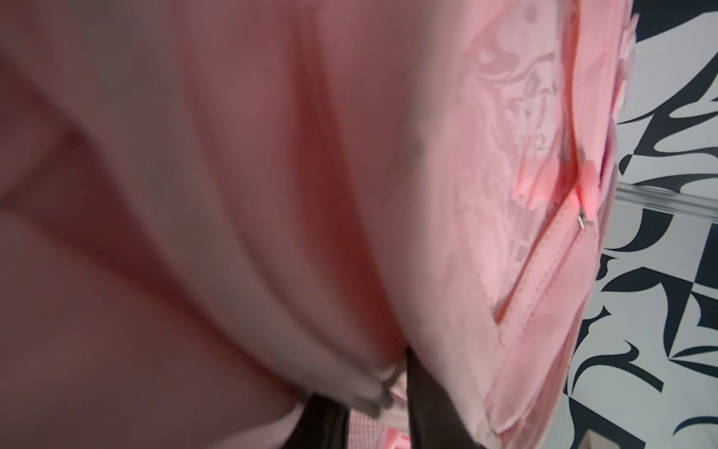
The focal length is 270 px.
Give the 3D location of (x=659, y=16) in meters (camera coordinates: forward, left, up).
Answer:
(0.285, -0.353, 0.228)

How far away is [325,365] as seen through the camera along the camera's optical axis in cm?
7.9

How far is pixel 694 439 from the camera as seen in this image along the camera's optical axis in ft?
1.665

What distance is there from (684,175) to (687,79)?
0.290 metres

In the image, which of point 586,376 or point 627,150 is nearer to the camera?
point 627,150

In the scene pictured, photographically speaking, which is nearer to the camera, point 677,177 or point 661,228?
point 677,177

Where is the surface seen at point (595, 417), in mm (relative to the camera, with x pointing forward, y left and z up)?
(597, -526, -400)

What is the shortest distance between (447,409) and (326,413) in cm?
2.9

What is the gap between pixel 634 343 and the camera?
58.3 centimetres

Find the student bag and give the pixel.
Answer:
(272, 164)

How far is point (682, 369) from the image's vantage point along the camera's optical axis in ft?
1.748

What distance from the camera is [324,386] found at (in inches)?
3.00

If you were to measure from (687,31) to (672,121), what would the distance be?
186mm

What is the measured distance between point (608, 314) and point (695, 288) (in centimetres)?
16.3

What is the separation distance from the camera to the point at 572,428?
24.28 inches

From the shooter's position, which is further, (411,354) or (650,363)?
(650,363)

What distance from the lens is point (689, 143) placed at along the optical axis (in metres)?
0.437

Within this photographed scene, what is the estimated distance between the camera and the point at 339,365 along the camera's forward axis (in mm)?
88
